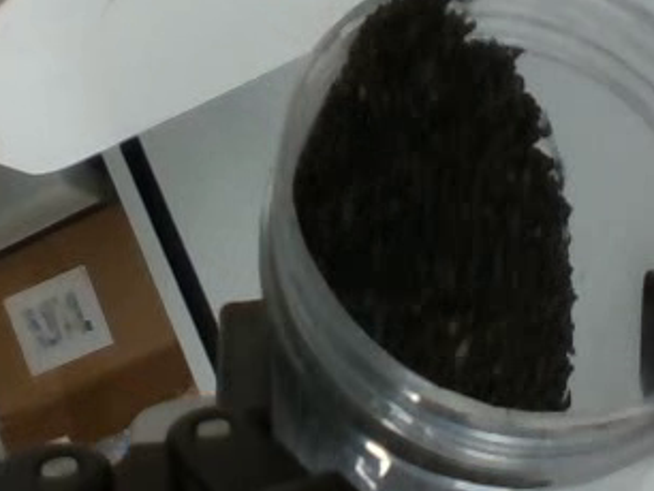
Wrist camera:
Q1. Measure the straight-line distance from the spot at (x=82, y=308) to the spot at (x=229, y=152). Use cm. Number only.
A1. 42.3

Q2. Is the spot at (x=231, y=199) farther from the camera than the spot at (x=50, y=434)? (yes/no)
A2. No.

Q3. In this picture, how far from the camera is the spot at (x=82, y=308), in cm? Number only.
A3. 145.0

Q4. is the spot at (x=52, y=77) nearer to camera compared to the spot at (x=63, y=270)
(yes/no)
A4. Yes.

